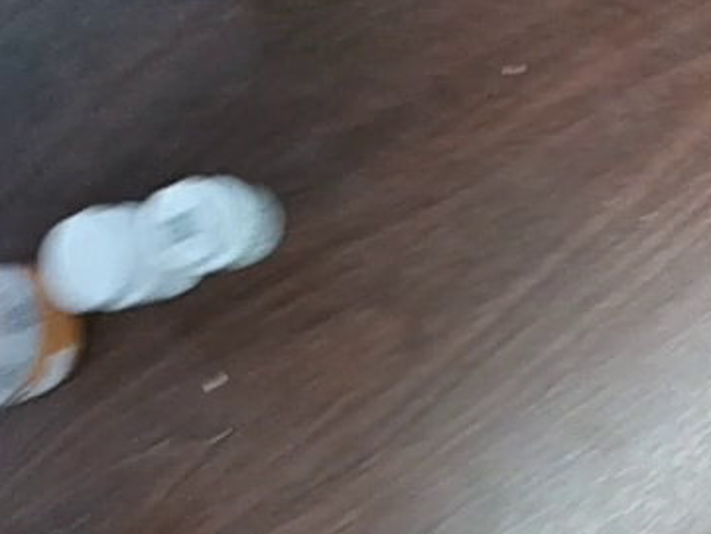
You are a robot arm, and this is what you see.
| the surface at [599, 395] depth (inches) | 8.8 |
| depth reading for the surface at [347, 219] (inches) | 9.4 |
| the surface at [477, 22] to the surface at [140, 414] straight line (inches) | 7.9 |
